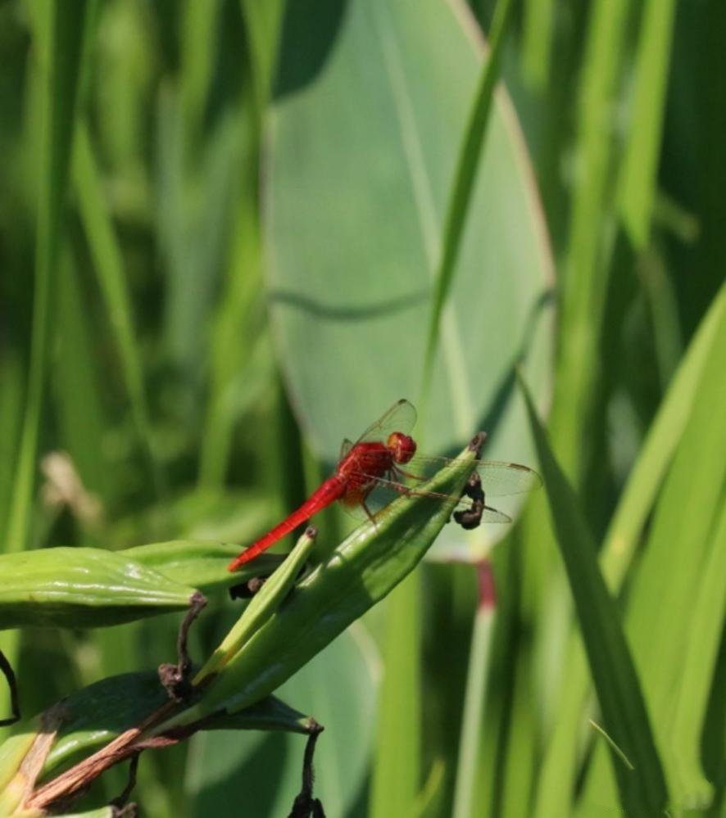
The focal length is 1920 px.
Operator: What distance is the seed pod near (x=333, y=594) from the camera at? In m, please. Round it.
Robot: 0.25 m.
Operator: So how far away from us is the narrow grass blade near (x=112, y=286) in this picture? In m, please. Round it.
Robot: 0.42 m.
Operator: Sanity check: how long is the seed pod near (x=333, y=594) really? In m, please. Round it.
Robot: 0.06 m.
